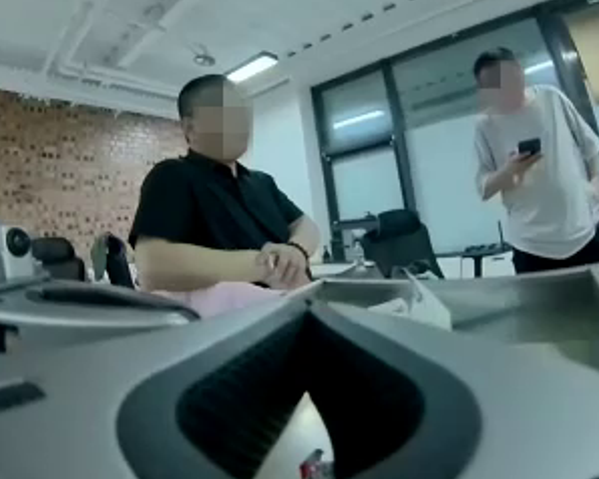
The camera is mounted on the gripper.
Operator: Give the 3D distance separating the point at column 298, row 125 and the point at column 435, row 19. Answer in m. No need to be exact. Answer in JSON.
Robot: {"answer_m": 1.8}
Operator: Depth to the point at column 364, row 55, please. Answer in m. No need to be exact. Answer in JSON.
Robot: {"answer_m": 2.6}
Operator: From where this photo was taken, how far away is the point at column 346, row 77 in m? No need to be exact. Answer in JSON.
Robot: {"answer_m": 2.9}
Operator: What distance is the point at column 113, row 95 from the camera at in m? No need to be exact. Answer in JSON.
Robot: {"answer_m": 2.6}
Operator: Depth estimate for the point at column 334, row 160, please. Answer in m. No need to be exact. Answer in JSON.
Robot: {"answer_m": 3.2}
